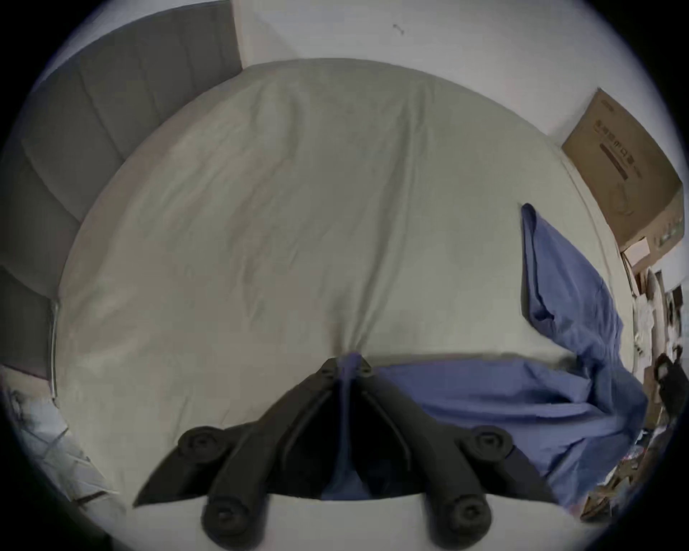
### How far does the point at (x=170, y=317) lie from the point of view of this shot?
roughly 119mm

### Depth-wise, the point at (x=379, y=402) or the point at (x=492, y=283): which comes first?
the point at (x=379, y=402)

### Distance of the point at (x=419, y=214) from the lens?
roughly 164mm

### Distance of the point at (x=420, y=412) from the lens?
roughly 60mm

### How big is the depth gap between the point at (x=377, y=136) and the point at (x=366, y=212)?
roughly 51mm

